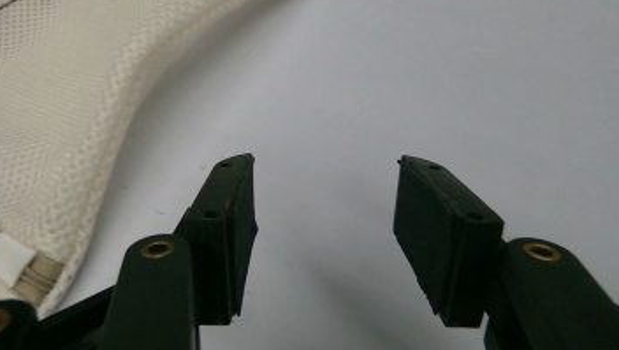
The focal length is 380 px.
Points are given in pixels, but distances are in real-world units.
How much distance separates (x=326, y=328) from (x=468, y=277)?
0.218 ft

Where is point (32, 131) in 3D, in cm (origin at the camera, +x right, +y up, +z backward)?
(-14.3, 2.3, -18.9)

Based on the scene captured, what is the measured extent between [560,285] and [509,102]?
0.131 m

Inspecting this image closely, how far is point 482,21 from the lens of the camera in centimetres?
20.5

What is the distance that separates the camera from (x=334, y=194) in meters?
0.156

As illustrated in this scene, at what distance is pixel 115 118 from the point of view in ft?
0.533

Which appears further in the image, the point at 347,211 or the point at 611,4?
the point at 611,4

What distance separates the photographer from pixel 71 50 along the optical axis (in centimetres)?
22.8

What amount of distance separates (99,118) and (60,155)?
1.45 inches

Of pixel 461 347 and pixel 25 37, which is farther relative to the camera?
pixel 25 37

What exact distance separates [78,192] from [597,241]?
0.643 feet

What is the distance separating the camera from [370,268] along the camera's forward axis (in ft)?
0.453

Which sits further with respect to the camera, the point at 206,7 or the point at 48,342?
the point at 206,7

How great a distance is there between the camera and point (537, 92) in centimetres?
17.5

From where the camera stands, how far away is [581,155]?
0.509 feet

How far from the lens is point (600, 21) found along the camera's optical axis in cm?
19.6

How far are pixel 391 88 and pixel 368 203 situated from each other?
0.064m

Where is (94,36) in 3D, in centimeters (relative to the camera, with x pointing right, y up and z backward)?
(-13.5, 8.7, -23.2)

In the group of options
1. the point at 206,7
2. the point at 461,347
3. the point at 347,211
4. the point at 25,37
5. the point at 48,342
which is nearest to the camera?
the point at 48,342

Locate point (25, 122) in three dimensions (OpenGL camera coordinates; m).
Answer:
(-0.151, 0.028, -0.195)

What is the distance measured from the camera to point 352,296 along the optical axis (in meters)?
0.133

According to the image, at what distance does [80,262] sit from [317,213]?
0.096 metres

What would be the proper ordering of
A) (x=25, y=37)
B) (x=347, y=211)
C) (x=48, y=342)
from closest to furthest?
(x=48, y=342), (x=347, y=211), (x=25, y=37)
